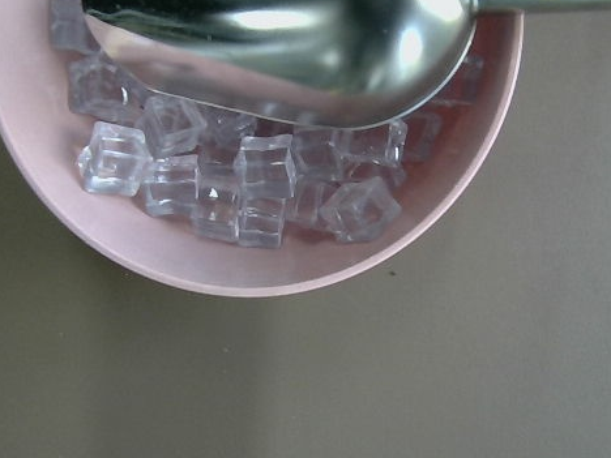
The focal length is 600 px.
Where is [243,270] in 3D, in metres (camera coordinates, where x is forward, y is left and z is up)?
(0.249, 0.025, -0.017)

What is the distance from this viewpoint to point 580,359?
315 mm

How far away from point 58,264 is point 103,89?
0.111 meters

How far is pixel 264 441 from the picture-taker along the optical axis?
0.326 metres

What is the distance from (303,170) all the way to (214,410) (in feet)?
0.489

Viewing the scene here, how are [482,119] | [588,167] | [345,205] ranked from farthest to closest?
1. [588,167]
2. [345,205]
3. [482,119]

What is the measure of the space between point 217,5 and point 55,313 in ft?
0.648

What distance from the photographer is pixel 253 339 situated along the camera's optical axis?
32.5 cm

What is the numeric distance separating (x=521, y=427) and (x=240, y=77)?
233 mm

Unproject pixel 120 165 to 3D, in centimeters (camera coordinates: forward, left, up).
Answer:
(26.2, 7.8, 2.7)

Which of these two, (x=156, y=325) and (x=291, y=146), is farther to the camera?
(x=156, y=325)

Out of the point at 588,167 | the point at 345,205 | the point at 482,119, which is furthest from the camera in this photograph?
the point at 588,167

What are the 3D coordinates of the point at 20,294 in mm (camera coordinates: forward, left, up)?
(331, 153, -35)

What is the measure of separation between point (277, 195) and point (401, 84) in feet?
0.255

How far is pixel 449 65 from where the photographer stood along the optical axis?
218 mm

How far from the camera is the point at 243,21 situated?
0.217 metres

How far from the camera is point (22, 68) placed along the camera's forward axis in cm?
24.5

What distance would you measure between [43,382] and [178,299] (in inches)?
3.44

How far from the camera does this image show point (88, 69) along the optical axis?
26.6cm

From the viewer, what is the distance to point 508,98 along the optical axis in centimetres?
21.7

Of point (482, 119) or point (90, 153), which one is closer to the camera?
point (482, 119)

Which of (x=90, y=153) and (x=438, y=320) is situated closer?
(x=90, y=153)

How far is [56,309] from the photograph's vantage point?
0.330 m
